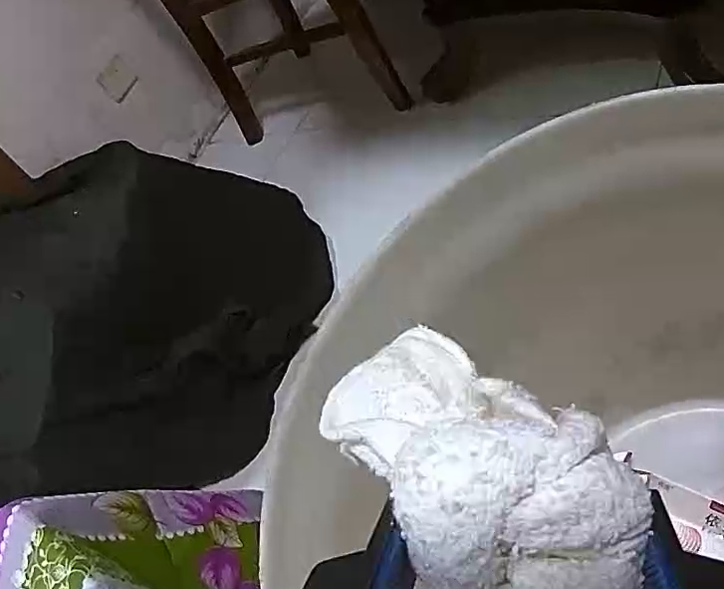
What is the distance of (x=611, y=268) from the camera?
8.93 inches

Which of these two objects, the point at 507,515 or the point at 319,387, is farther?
the point at 319,387

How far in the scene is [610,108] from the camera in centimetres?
17.5

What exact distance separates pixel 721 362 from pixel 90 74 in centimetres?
140.8

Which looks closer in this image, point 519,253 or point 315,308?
point 519,253

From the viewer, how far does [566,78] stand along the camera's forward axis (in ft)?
3.511

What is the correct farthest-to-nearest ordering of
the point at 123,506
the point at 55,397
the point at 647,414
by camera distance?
the point at 55,397 → the point at 123,506 → the point at 647,414

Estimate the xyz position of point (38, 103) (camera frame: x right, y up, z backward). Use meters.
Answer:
(-0.734, 0.418, -1.164)

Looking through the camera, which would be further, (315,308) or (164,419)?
(315,308)

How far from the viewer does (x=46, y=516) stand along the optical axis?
12.44 inches

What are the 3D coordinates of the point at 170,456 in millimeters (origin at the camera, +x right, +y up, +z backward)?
(-307, -239, -898)

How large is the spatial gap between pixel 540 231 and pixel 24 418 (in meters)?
0.912

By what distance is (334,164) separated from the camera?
1.234m

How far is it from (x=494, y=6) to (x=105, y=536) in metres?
0.996

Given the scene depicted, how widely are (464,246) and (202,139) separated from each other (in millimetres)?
1512

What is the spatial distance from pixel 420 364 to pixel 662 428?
0.756 ft

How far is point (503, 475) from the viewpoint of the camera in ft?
0.291

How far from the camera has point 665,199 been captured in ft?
0.647

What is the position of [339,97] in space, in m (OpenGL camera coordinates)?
(-0.069, 0.456, -1.379)

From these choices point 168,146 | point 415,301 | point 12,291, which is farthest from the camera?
point 168,146

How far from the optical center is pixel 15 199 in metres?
1.120

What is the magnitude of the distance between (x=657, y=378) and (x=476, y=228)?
0.168 meters

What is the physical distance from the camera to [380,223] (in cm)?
107.1
